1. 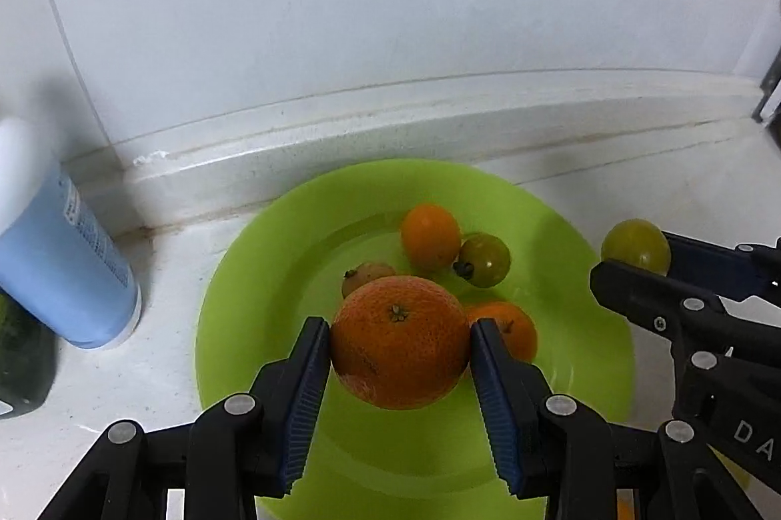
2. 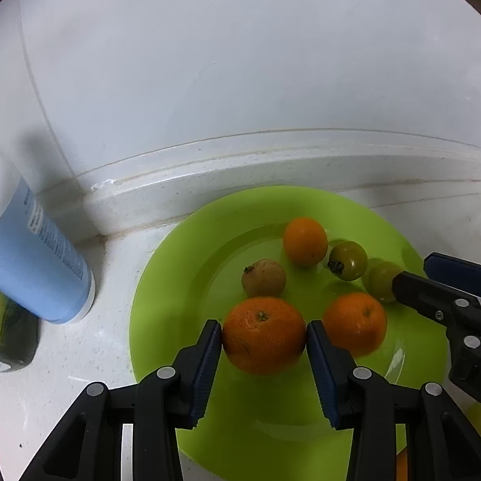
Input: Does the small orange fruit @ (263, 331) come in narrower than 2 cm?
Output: no
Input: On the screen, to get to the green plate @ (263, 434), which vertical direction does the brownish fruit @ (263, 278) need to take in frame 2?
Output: down
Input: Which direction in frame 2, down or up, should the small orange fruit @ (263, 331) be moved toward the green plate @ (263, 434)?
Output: down
